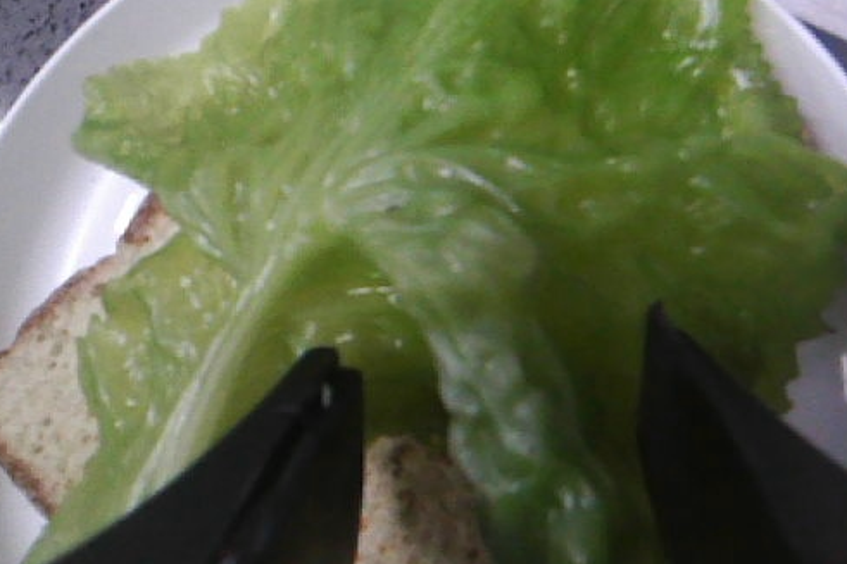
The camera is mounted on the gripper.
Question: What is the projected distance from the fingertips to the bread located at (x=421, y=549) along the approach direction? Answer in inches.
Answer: About 0.3 in

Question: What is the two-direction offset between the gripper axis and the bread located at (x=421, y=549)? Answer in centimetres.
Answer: 1.2 cm left and 3.3 cm down

